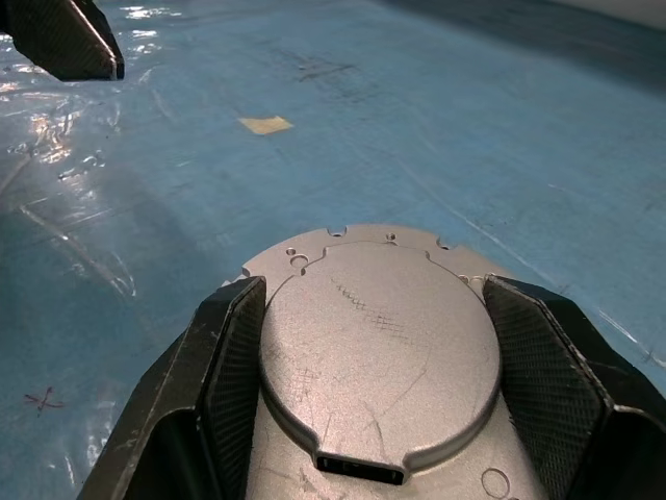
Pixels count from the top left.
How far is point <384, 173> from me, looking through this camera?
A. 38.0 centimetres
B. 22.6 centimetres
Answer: B
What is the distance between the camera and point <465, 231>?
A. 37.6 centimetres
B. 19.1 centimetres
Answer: B
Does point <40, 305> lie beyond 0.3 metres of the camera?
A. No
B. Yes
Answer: A
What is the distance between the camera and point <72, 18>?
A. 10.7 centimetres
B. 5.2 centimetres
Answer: A
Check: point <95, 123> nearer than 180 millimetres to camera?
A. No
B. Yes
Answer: A
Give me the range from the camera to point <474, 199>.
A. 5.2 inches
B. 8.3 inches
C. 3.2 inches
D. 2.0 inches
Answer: B
